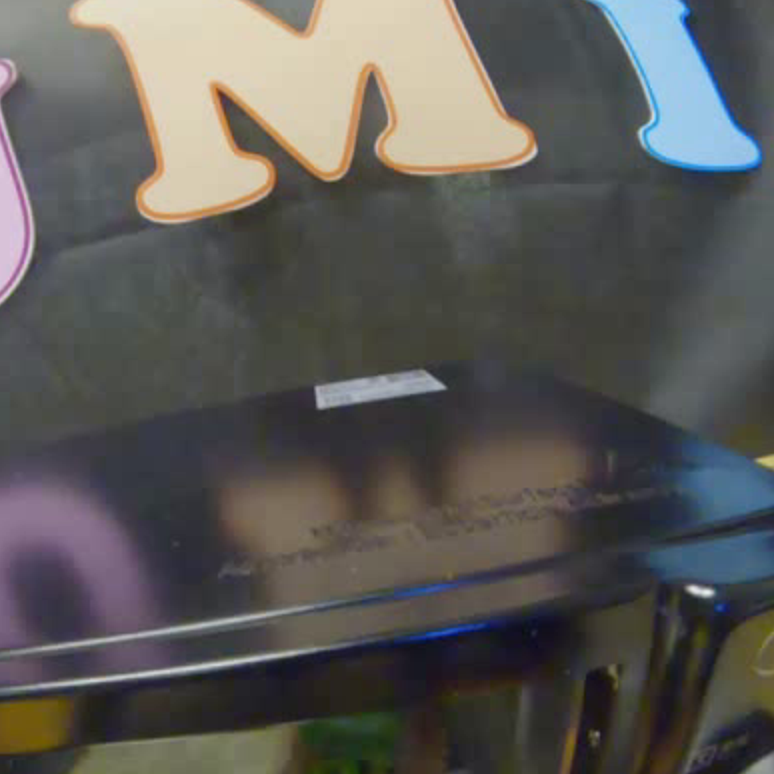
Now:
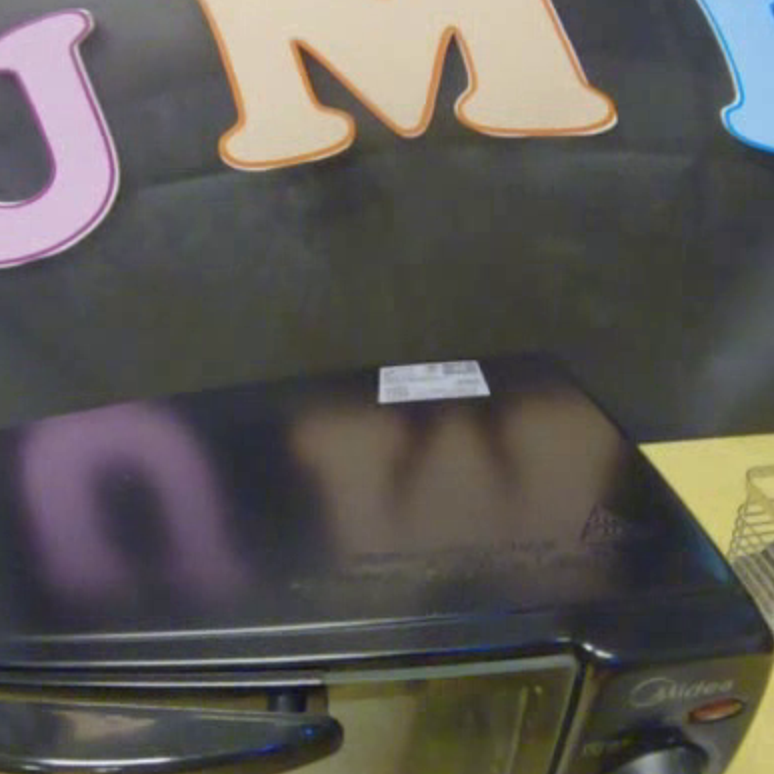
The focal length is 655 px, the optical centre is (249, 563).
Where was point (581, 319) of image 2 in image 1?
[515, 363]
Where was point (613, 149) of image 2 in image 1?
[533, 181]
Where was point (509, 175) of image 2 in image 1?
[431, 216]
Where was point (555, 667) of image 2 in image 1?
[640, 623]
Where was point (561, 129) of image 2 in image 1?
[481, 163]
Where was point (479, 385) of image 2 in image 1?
[431, 384]
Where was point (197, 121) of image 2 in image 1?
[114, 174]
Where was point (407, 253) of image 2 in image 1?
[329, 306]
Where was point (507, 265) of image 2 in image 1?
[434, 312]
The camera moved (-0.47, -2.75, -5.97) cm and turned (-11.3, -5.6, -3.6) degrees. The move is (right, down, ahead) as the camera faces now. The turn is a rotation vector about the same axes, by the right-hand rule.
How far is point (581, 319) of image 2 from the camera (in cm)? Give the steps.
In image 1: (515, 363)
Lens distortion: too large to triangulate
Depth by eye ≈ 52.8 cm
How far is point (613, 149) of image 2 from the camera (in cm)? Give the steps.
In image 1: (533, 181)
Lens distortion: too large to triangulate
Depth by eye ≈ 40.0 cm
